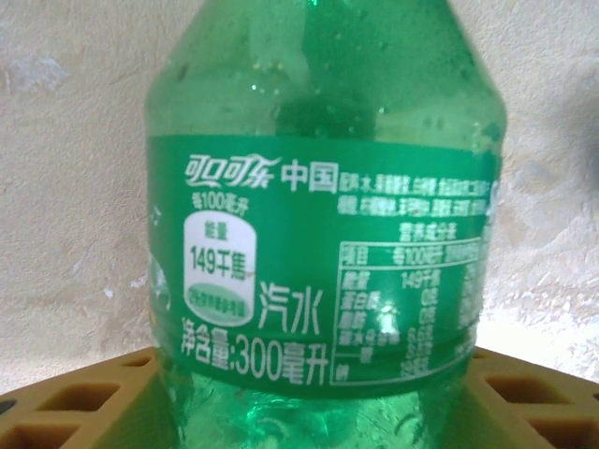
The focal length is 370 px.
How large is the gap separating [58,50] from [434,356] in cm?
11.6

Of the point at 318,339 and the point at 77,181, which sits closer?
the point at 318,339

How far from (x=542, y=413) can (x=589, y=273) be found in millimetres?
71

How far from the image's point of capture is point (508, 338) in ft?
0.360

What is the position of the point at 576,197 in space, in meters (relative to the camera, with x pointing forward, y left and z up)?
(0.103, -0.080, 0.007)

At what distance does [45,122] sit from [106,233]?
0.112 ft

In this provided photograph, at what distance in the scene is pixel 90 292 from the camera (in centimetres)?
10.7

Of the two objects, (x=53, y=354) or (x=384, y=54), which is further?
(x=53, y=354)

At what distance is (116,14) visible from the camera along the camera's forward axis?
0.094 m

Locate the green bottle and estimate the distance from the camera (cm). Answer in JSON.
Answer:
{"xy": [323, 235], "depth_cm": 5.5}

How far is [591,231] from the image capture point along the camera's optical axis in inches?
4.11

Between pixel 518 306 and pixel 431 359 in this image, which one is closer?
pixel 431 359

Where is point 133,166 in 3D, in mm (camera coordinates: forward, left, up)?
(101, 45, 16)

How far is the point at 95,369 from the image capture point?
0.251 feet

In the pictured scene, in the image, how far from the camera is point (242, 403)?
6.1cm

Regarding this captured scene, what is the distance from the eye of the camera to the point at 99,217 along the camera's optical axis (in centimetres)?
10.3

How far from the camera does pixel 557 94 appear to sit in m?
0.098

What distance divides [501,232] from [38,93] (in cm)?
13.4
